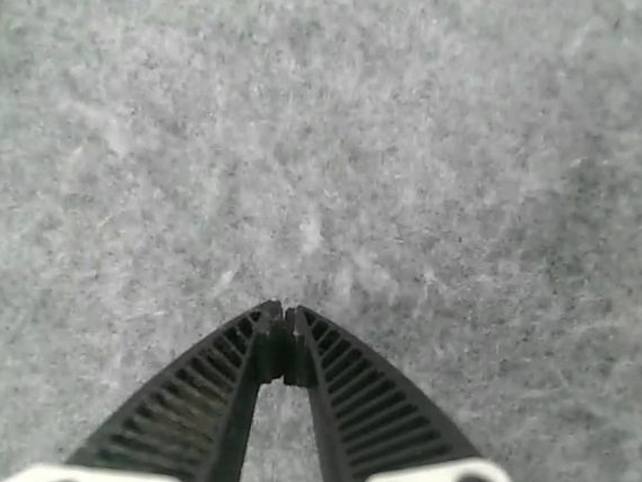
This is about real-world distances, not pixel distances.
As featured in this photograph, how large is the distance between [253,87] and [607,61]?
3.88 inches

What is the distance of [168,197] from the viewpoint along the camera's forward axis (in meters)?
0.139

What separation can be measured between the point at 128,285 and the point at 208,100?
55 mm

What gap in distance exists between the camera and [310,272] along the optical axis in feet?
0.451

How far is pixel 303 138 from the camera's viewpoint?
141 millimetres

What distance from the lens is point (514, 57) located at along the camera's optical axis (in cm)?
14.3

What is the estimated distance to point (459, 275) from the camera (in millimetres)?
138

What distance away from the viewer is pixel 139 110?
0.141m

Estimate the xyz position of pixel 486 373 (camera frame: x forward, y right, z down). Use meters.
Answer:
(0.136, 0.043, 0.035)

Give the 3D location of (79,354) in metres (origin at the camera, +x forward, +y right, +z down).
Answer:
(0.135, -0.064, 0.030)

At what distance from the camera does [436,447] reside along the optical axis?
9.0cm

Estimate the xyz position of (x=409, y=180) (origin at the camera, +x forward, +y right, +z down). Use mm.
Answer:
(140, 24, -17)

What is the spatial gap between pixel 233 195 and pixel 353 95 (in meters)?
0.043

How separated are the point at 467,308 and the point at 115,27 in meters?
0.124

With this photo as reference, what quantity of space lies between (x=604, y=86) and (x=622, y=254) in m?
0.046

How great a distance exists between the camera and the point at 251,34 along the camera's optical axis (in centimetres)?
14.3

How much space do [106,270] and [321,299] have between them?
5.8 cm

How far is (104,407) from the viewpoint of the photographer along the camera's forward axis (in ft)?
0.442
